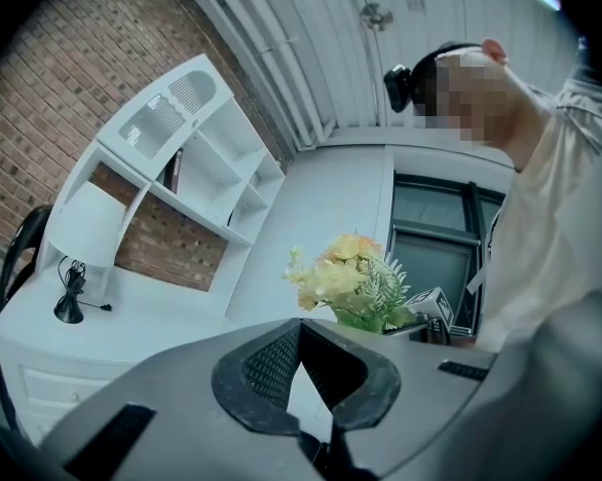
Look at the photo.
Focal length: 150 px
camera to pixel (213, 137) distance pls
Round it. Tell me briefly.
About 0.8 metres.

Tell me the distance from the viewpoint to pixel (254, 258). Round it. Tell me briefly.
Looks like 1.4 metres.

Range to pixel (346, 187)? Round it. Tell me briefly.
Around 1.4 metres.

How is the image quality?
Wide-angle distortion, slightly soft, cool tint

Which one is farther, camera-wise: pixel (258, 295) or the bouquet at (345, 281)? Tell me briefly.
Pixel (258, 295) is the farther one.

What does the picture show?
It shows a fisheye view past a gripper's jaws of a room with a white desk and shelves, flowers and a person wearing a head-mounted device.

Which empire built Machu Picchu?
Machu Picchu was built by the Inca Empire.

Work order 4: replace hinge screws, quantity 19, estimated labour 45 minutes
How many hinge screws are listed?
The work order lists 19 hinge screws.

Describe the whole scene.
A gripper with dark jaws is in the foreground, with a bunch of pale yellow flowers and green leaves just beyond it. On the left, a white desk with shelves stands against a brick wall and holds a lamp with a white shade. On the right is a person in a light top with a device strapped to their head, near a dark-framed window or door.

